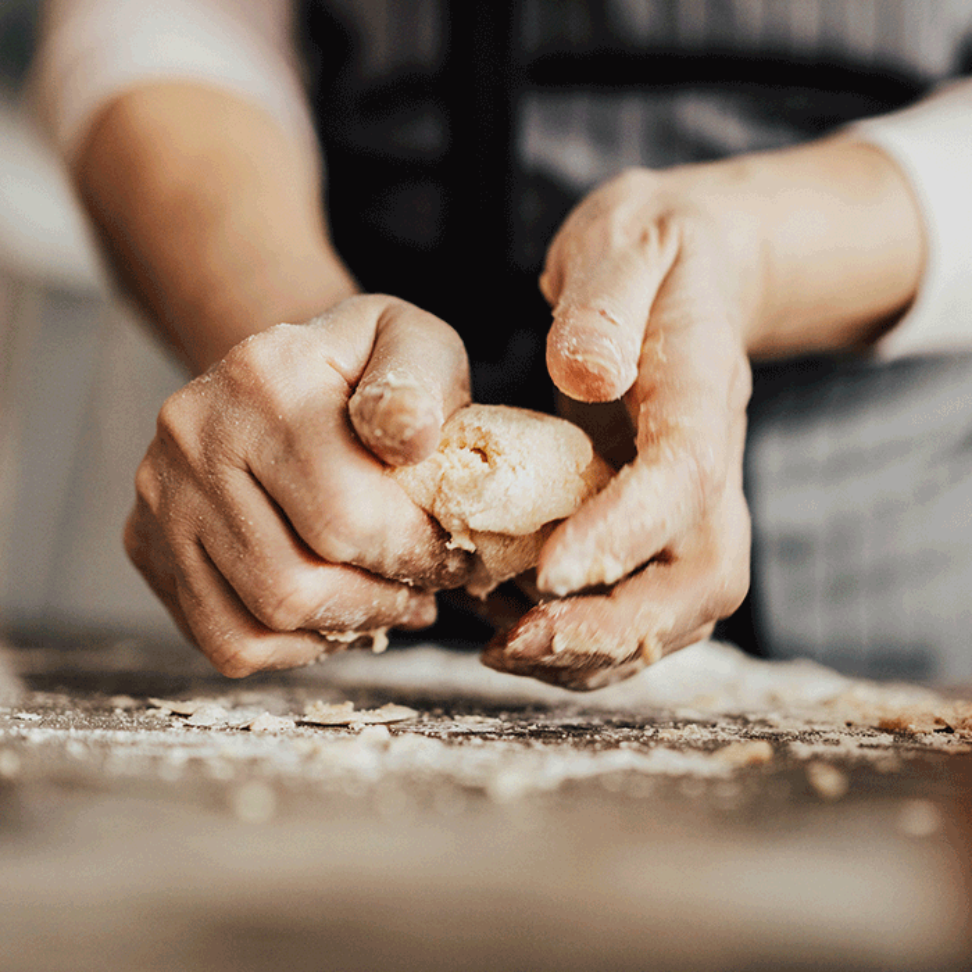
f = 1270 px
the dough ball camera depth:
12.3 inches.
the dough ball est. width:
1.7 inches.
